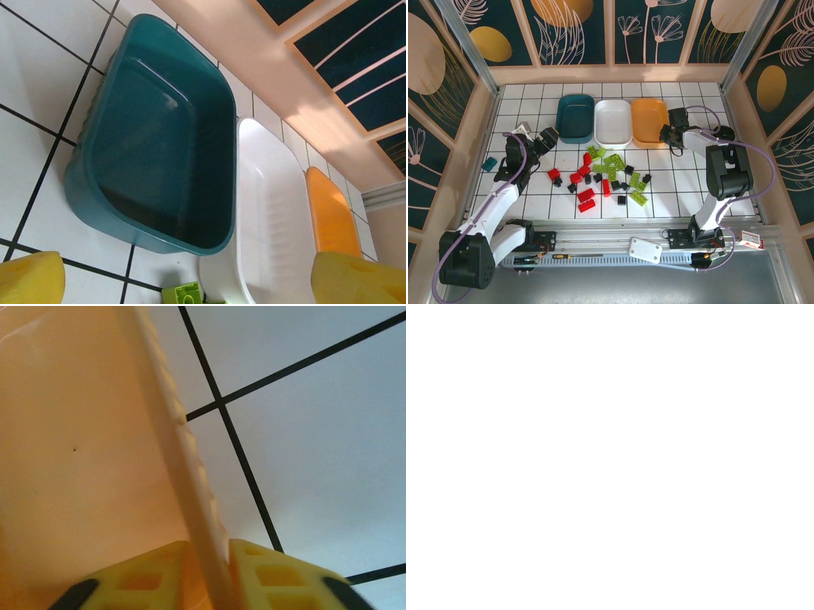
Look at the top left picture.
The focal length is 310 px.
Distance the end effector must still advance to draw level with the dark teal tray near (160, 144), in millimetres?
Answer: 260mm
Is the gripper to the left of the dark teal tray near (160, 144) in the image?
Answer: nope
